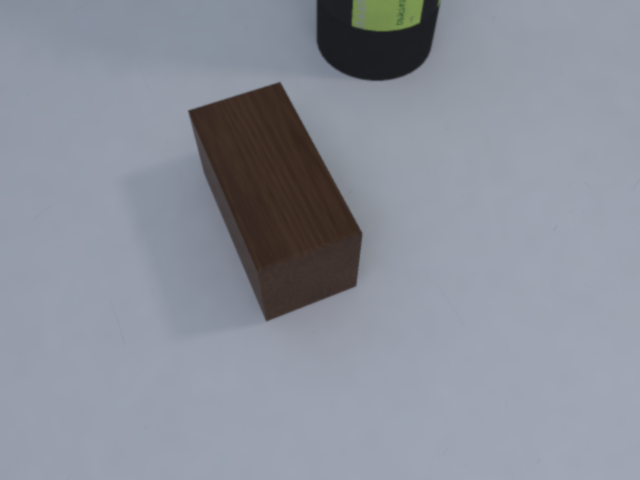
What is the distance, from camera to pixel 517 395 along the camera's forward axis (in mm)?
299

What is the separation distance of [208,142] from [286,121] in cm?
3.9

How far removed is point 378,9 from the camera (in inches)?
13.91

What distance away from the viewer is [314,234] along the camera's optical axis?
279 millimetres

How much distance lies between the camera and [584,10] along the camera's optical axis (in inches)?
17.12

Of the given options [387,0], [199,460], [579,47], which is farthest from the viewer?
[579,47]

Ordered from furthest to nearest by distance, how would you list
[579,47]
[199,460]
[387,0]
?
[579,47]
[387,0]
[199,460]

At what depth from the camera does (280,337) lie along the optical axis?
12.34 inches

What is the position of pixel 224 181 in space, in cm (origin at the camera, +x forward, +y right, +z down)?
(29.3, -4.4, -2.7)

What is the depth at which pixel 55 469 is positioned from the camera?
0.282 meters

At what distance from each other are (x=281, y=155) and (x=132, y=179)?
0.351 feet

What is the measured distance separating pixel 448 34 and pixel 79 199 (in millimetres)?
256

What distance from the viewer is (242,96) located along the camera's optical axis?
1.050 feet

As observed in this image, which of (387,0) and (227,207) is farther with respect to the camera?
(387,0)

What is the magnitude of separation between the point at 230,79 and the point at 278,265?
0.571 ft

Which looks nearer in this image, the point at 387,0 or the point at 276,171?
the point at 276,171

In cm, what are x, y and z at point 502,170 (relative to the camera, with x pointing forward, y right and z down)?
(36.6, 10.5, -4.0)

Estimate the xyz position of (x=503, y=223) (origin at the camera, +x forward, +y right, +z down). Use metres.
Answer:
(0.348, 0.100, -0.009)

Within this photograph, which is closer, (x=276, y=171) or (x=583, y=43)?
(x=276, y=171)

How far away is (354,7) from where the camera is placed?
0.357 meters

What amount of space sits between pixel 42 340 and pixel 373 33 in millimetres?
244

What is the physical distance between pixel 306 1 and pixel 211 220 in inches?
7.28

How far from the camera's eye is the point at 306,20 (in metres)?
0.429
